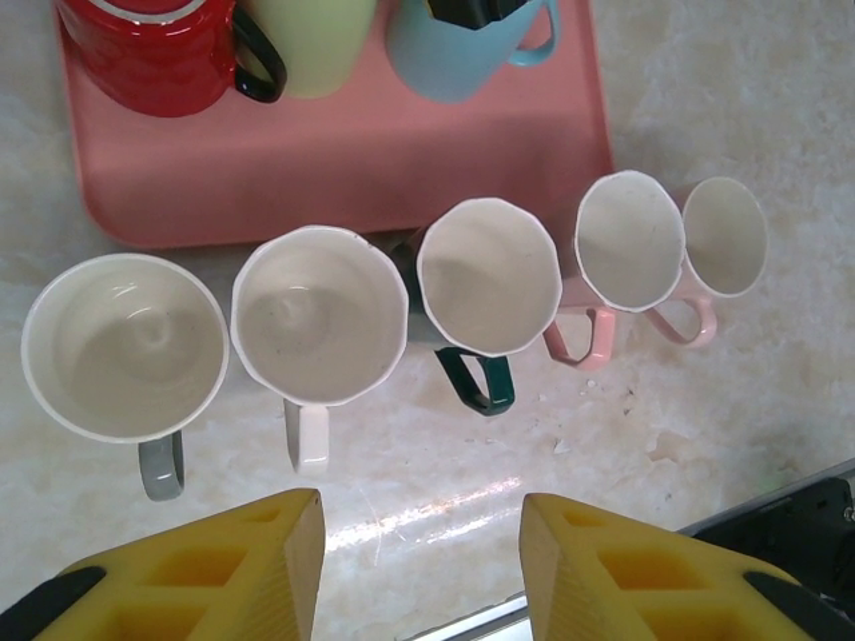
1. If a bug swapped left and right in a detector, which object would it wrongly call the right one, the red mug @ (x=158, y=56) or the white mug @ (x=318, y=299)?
The red mug
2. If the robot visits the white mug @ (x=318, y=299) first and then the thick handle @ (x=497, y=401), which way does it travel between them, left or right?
Right
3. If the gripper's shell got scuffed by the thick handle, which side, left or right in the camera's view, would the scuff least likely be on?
Left
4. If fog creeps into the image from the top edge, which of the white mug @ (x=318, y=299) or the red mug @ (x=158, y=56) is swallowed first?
The red mug
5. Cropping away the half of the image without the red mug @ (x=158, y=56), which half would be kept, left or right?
Left
